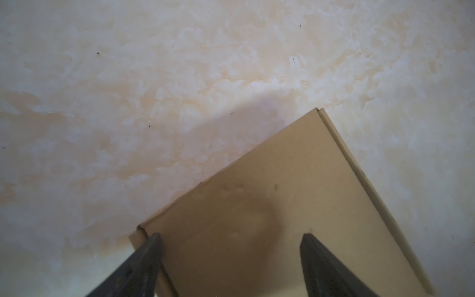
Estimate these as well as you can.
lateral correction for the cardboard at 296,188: Right.
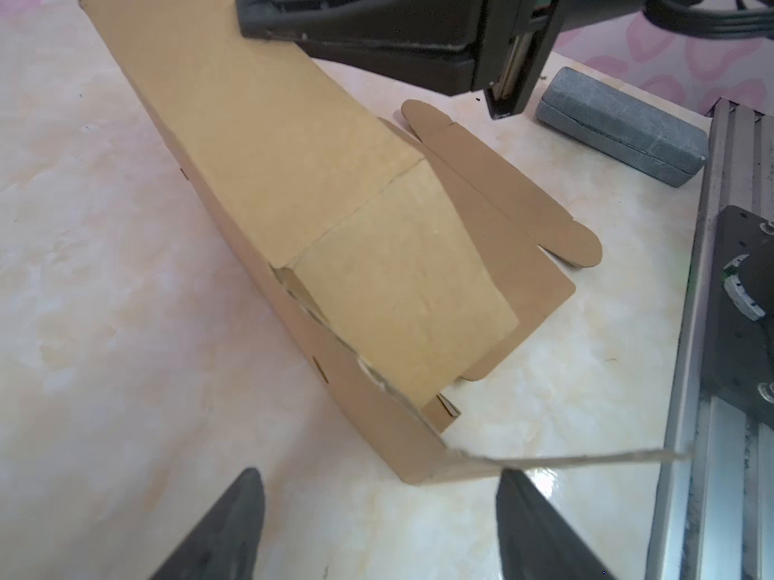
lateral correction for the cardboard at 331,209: Left.
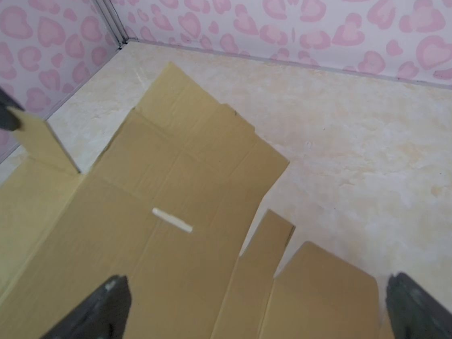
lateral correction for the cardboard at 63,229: Left.
